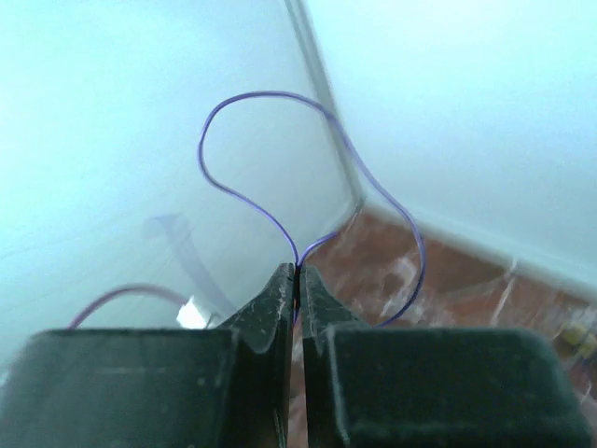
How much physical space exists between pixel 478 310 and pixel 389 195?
37.6cm

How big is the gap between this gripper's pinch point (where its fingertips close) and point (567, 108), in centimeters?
53.1

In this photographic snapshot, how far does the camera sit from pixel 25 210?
581 mm

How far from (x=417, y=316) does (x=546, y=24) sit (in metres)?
0.49

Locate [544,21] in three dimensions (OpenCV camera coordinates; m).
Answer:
(0.298, -0.252, 0.444)

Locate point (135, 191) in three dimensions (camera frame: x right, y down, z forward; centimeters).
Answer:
(-30.7, -6.5, 67.8)

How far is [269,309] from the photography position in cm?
9.4

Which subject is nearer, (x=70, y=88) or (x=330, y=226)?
(x=70, y=88)

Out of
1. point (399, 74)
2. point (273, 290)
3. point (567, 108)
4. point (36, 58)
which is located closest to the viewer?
point (273, 290)

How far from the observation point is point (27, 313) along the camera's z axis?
0.64m

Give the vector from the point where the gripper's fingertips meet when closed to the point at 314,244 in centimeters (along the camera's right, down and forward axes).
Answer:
(4.1, 2.6, 78.0)

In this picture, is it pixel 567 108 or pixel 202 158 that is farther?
pixel 202 158

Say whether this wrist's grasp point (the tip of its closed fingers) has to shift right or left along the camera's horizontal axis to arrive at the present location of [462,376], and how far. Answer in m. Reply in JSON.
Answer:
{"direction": "right", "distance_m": 0.019}

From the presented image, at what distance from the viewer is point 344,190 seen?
1004 millimetres

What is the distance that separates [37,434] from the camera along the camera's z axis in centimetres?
2.8

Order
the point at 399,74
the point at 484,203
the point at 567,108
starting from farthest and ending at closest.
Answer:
1. the point at 484,203
2. the point at 399,74
3. the point at 567,108

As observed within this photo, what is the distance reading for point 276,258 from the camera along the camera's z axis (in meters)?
0.94

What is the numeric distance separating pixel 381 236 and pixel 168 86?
0.56 meters

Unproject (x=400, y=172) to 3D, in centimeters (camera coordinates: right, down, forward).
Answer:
(23.1, -12.6, 84.6)

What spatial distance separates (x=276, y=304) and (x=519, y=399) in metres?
0.07

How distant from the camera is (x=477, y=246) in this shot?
75.6 centimetres

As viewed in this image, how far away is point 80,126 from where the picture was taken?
587 mm

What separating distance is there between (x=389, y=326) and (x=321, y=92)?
21.05 inches

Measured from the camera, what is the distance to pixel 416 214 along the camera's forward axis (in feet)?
2.91

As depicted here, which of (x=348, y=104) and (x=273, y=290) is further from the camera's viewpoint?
(x=348, y=104)

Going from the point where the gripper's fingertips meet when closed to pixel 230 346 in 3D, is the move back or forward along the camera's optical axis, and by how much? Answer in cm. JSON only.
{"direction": "back", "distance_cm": 11.5}

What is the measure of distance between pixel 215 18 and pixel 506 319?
742 mm
